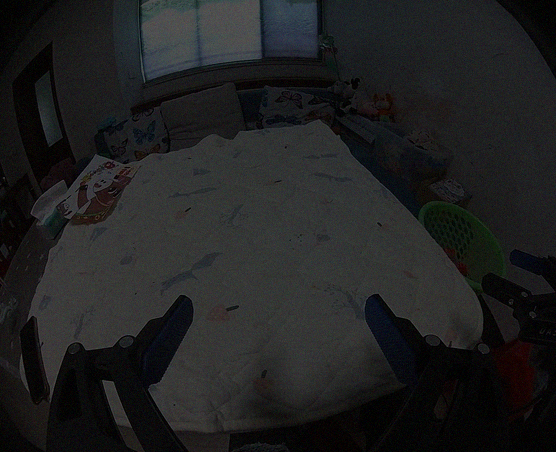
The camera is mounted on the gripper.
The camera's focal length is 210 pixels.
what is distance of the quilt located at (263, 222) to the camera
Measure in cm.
32.9 centimeters
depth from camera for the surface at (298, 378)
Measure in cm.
17.0 centimeters
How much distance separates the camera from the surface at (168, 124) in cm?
133.0 centimeters
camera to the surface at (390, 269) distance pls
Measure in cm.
25.7 centimeters
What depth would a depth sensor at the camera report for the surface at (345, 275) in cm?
25.5 centimeters
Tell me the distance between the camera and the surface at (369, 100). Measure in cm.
128.4 centimeters
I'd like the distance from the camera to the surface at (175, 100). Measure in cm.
125.4 centimeters
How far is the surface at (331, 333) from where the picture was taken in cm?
20.3 centimeters
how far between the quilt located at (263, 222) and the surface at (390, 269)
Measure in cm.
19.7 centimeters
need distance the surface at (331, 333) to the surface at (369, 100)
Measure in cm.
170.0 centimeters
